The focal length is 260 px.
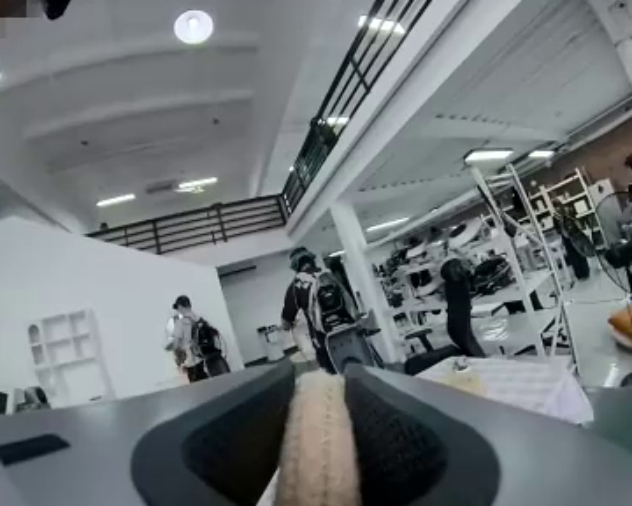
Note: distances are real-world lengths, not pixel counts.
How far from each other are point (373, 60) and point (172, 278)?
3.836 meters

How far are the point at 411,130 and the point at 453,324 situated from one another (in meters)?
1.749

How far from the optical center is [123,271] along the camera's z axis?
11.119ft

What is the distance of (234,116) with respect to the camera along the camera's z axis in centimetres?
620.0

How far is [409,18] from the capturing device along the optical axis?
1.922 metres

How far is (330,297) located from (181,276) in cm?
265.2

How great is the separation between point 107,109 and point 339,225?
5548mm

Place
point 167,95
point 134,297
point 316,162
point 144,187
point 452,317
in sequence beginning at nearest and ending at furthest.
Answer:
point 452,317, point 134,297, point 316,162, point 167,95, point 144,187

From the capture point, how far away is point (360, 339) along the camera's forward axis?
1.987m

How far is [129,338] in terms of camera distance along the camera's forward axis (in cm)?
323.7

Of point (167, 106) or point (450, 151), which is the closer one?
point (450, 151)

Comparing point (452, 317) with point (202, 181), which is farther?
point (202, 181)

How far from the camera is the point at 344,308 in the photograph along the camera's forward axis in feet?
6.687

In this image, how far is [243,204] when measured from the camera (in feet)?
18.683

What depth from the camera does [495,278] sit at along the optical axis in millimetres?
1983

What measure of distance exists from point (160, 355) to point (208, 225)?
9.438ft

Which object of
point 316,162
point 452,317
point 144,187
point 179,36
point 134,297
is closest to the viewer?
point 452,317

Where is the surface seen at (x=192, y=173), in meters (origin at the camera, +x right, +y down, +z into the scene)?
(-3.888, -2.470, 7.694)

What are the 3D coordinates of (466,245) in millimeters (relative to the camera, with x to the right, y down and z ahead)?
(1267, -57, 2068)

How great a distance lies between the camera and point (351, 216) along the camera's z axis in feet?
11.885

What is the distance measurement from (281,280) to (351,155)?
3905mm

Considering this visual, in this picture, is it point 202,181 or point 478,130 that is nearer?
point 478,130

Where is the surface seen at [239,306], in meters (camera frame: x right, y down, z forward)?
(-1.711, 1.211, 5.833)
